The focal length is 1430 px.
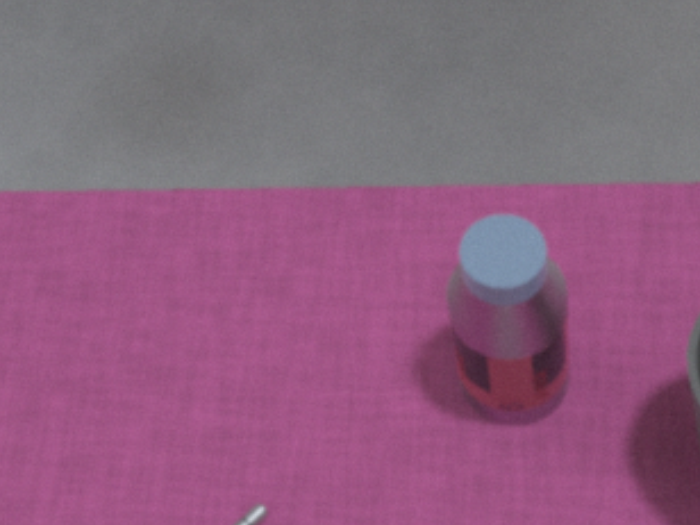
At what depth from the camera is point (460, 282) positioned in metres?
0.528

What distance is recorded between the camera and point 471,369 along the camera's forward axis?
1.830 ft

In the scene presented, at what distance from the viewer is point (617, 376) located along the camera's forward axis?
0.595 meters

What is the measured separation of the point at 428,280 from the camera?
62.7cm

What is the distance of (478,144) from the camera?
1.549 m

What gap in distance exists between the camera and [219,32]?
1.675 meters

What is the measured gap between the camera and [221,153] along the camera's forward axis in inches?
62.51

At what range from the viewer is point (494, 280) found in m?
0.505

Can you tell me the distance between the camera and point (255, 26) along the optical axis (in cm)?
167.3
